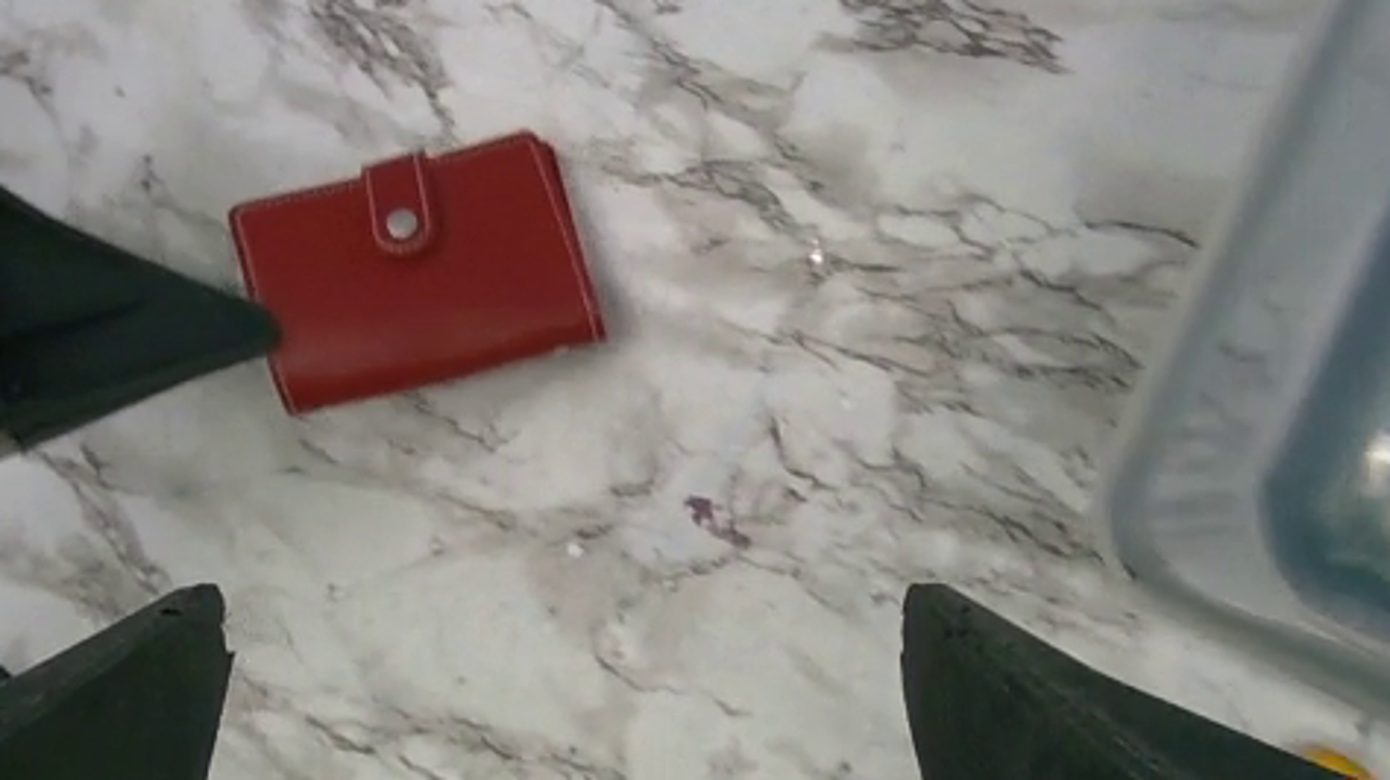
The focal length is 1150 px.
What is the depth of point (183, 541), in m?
0.449
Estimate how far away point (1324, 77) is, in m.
0.205
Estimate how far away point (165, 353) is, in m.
0.336
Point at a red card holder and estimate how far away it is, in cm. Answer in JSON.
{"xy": [423, 274], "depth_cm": 36.5}
